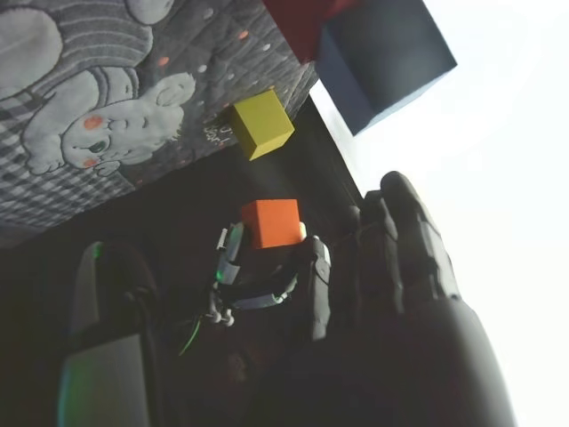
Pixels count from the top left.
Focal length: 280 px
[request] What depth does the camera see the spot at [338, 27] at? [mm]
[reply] The camera is 156 millimeters from the spot at [338, 27].
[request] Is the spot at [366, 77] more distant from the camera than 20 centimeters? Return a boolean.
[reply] false
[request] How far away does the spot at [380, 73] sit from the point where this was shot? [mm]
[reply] Close to 158 millimeters.
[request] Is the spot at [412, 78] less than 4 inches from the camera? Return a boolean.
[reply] false
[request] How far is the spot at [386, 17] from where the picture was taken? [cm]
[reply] I'd say 15.7 centimeters.
